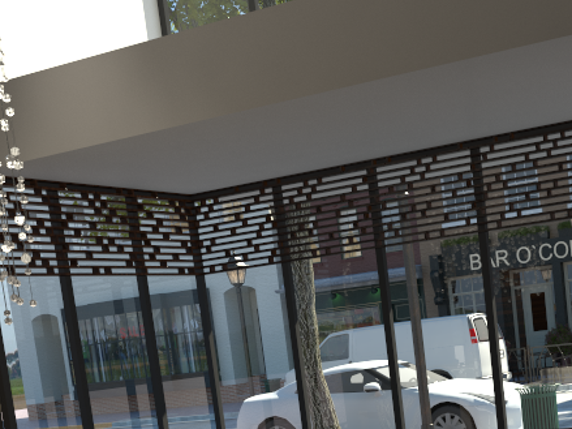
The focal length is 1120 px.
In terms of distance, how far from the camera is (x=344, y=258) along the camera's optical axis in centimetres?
903

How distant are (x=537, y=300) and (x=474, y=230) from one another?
71cm

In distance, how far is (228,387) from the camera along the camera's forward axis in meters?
9.60

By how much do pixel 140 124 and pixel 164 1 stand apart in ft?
10.2

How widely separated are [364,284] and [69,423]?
2.47 m

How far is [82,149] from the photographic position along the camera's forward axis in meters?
7.42

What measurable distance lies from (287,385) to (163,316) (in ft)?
3.70

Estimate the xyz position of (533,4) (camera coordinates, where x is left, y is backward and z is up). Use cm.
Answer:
(-122, -582, 100)

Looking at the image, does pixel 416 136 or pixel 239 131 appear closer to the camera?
pixel 239 131

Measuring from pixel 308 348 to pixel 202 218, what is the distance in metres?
1.45

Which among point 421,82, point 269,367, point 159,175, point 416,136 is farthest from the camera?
point 269,367

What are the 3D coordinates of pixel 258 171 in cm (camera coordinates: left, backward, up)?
(20, -891, 30)

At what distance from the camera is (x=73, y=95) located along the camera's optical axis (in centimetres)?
742

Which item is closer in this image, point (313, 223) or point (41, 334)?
point (41, 334)

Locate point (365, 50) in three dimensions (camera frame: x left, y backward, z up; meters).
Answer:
(-0.43, -6.33, 0.84)

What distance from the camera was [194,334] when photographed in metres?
9.63

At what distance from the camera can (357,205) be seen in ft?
29.2

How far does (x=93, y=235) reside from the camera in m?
8.85

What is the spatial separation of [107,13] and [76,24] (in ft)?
1.30

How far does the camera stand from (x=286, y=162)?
8.62 meters

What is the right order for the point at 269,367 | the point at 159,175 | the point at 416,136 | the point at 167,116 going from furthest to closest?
the point at 269,367 > the point at 159,175 > the point at 416,136 > the point at 167,116

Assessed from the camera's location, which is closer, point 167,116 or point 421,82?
point 421,82

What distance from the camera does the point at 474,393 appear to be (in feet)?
27.5
